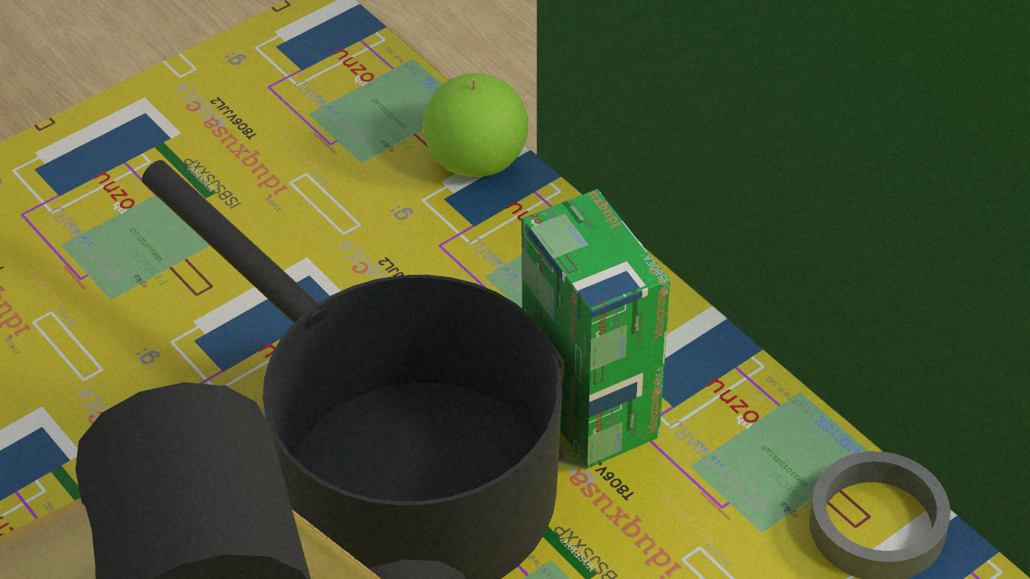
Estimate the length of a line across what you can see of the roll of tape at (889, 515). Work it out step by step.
Physical size ≈ 9.6 cm
Opposite edges: (810, 515), (950, 515)
Apparent size = 950 − 810 = 140 px
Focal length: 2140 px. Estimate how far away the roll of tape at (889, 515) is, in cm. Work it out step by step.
Depth = focal length × physical size / apparent size = 2140 × 9.6 / 140 = 146.7 cm
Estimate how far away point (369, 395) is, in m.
1.56
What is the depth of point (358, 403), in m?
1.56
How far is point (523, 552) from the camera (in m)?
1.46
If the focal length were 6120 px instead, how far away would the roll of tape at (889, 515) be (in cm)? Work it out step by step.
Depth = focal length × physical size / apparent size = 6120 × 9.6 / 140 = 419.7 cm
